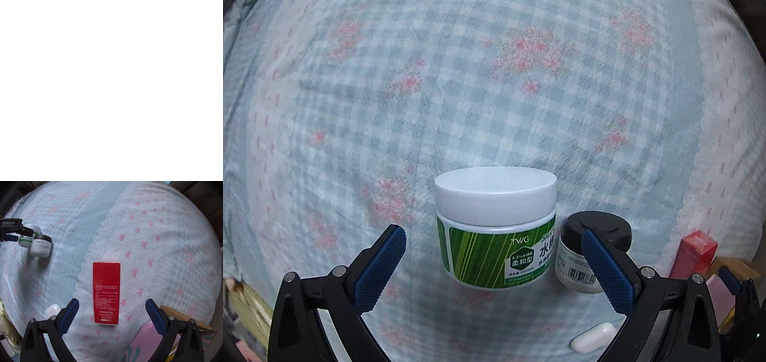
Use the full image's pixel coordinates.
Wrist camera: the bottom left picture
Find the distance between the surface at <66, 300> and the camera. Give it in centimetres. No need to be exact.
16 cm
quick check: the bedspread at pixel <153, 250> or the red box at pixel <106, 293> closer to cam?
the red box
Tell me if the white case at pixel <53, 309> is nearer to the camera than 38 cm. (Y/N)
Y
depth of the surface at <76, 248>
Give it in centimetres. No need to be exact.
16 cm
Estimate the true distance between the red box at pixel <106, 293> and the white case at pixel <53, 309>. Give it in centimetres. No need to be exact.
14 cm
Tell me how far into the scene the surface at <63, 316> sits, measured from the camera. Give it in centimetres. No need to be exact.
7 cm
